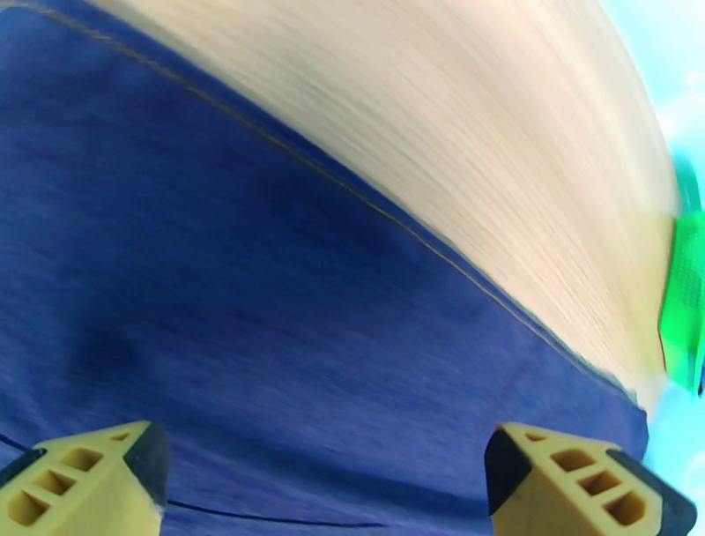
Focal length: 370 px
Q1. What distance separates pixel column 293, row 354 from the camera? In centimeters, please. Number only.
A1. 12.9

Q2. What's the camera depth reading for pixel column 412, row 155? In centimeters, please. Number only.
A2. 14.1

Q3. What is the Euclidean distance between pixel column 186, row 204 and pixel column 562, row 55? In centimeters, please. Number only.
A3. 26.0

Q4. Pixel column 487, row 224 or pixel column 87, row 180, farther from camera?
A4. pixel column 487, row 224

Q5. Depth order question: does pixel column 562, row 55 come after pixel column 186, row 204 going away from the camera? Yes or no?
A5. Yes

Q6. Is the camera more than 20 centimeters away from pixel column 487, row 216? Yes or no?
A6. No

